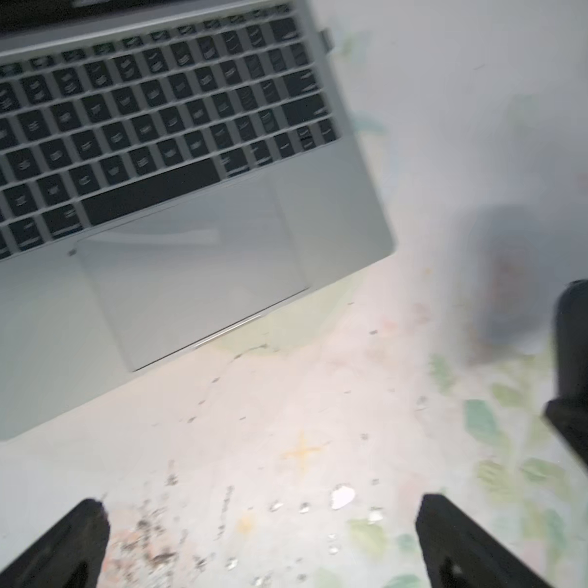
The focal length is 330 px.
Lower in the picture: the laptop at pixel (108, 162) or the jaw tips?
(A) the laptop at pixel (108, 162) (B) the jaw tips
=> (B) the jaw tips
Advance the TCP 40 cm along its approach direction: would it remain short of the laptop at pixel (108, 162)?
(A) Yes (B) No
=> (B) No
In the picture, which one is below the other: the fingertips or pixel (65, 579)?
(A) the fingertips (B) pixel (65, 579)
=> (B) pixel (65, 579)
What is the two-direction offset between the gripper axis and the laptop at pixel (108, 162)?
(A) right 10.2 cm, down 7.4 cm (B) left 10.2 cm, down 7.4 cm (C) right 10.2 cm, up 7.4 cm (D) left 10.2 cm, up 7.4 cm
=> (D) left 10.2 cm, up 7.4 cm
